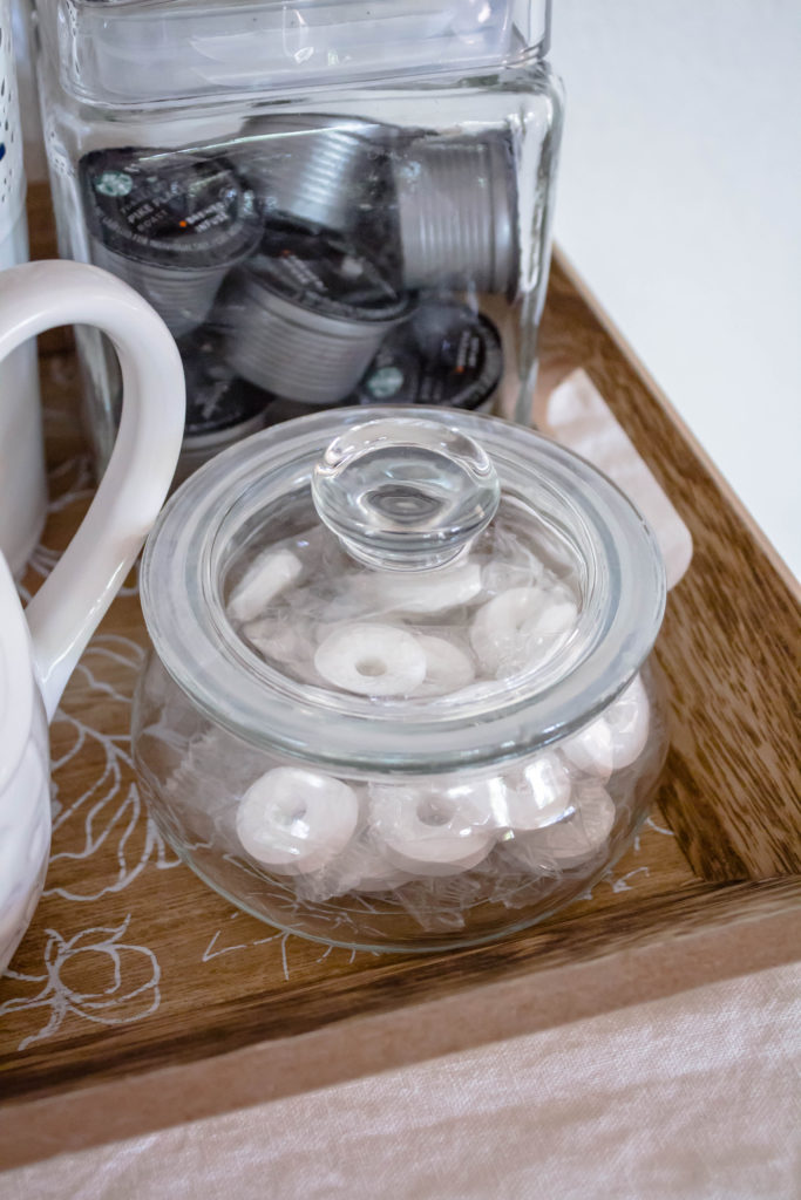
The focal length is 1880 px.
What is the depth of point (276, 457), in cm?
39.3
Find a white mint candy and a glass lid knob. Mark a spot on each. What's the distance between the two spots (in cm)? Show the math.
White mint candy: pixel (432, 826), depth ≈ 35.7 cm
Glass lid knob: pixel (405, 491), depth ≈ 36.5 cm
Difference in the image plane ≈ 6.4 cm
Depth difference = 36.5 - 35.7 = 0.8 cm
Distance = √(difference in the image plane² + depth difference²) = √(6.4² + 0.8²) = 6.4 cm
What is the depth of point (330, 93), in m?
0.42
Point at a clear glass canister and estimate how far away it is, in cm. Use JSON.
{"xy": [398, 677], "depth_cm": 35.0}
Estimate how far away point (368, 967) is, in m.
0.37
